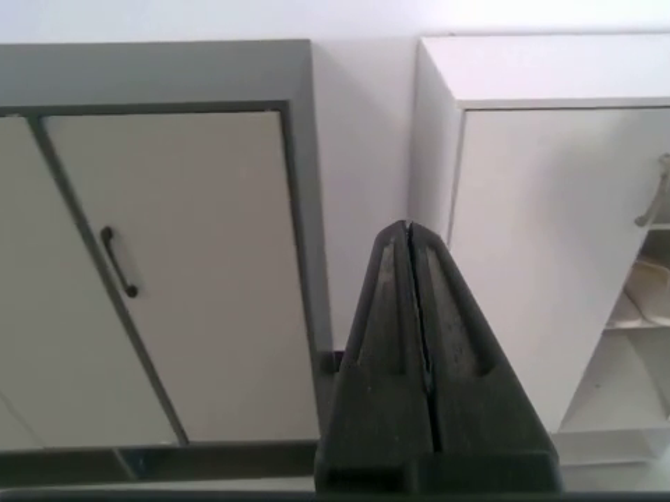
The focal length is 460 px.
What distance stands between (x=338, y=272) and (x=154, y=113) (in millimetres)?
511

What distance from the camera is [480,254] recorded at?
0.536 meters

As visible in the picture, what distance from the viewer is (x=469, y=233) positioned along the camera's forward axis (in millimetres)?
521

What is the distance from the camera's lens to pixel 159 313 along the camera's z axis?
0.631 meters

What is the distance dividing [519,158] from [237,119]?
29.2 centimetres

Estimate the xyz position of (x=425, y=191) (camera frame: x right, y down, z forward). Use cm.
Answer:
(12.5, -8.2, 62.6)

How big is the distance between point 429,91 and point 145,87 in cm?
33.0

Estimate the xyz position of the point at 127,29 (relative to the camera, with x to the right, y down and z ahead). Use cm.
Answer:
(-29.3, -31.5, 67.6)

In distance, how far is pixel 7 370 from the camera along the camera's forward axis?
2.285 ft

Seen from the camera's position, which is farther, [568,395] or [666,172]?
[568,395]

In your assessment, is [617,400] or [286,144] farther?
[617,400]

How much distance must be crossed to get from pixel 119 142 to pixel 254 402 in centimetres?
44.1

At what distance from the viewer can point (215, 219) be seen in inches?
21.28

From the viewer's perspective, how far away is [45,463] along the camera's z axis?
900mm

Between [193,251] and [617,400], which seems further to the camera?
[617,400]

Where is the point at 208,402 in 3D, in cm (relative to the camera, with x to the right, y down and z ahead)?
(-19.8, 24.0, 73.7)

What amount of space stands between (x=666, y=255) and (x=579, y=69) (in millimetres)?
490

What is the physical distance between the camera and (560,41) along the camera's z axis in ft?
2.040

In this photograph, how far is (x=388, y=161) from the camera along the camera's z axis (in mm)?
778

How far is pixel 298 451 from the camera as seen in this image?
884 millimetres
